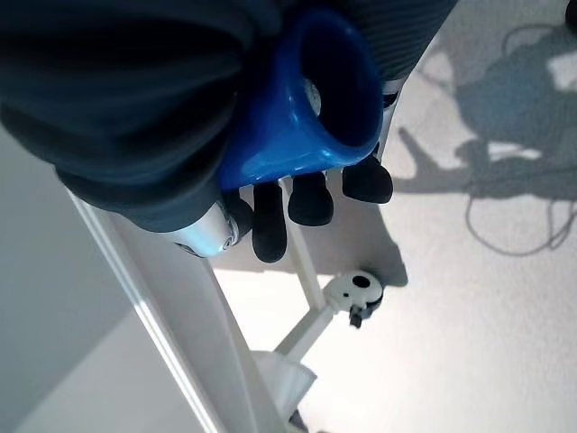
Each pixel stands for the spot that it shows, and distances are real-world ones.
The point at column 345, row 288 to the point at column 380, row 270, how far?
3.7 inches
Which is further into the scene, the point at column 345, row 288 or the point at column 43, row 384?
the point at column 345, row 288
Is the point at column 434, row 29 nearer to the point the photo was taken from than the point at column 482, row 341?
yes
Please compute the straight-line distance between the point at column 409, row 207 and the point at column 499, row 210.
5.8 inches
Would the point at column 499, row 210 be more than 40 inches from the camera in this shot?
no
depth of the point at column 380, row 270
26.7 inches
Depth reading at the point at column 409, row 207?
23.4 inches
